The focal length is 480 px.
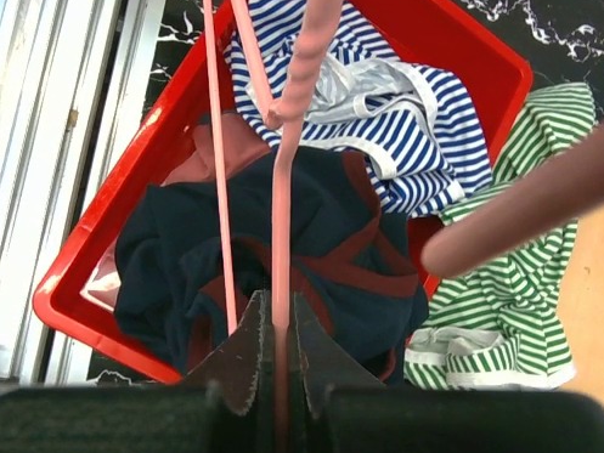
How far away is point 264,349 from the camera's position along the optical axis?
9.5cm

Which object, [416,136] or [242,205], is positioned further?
[416,136]

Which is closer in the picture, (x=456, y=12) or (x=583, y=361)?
(x=456, y=12)

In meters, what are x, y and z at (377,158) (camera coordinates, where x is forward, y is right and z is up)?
(0.380, 0.059, 0.053)

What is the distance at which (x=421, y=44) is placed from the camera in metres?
0.518

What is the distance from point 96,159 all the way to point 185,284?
179 mm

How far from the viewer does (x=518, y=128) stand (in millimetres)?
529

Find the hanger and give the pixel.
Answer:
(280,213)

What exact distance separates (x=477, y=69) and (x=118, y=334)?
441 mm

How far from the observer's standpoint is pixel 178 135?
1.426 ft

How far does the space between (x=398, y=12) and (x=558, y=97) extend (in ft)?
0.684

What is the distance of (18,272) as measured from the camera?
40.4cm

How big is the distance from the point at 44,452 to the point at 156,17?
0.498 metres

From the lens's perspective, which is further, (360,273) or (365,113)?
(365,113)

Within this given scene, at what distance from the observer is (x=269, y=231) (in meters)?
0.335

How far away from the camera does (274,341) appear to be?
100 millimetres

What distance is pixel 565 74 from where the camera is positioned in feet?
2.012

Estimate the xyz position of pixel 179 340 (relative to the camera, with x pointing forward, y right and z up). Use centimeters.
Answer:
(34.2, -9.0, -8.3)
